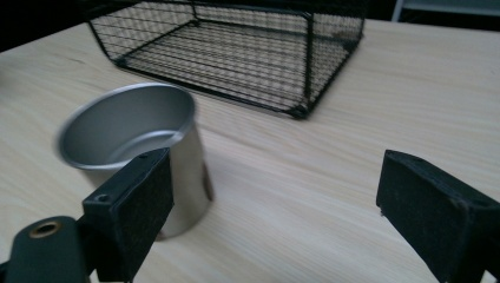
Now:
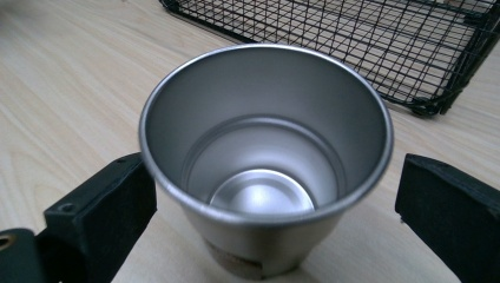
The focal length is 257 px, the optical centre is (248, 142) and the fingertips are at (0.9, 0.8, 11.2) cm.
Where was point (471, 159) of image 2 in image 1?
[327, 143]
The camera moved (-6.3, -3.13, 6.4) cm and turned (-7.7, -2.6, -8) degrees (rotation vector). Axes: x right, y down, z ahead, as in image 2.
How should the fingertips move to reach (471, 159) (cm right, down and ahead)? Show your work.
Same point in image 1: (327, 143)
Lens distortion: small
Without the rotation = (327, 143) rotated by (7.7, 2.6, 8) degrees = (342, 120)
Disparity in x = 342 - 471 = -129 px
Pixels from centre = 342 - 248 = 94 px
Depth = (focal length * move right - pixels from centre * move ahead) / disparity = (257 * (-6.3) - 94 * 6.4) / (-129) = (-1619.1 - 601.6) / (-129) = -2220.7 / (-129) = 17.2 cm
Right of the camera: about 15.1 cm
Down from the camera: about 1.2 cm
Offset = (right, down, depth) - fingertips = (15.1, 1.2, 17.2) - (0.9, 0.8, 11.2) = (14.2, 0.4, 6.0) cm
Is that point where the fingertips would close? no
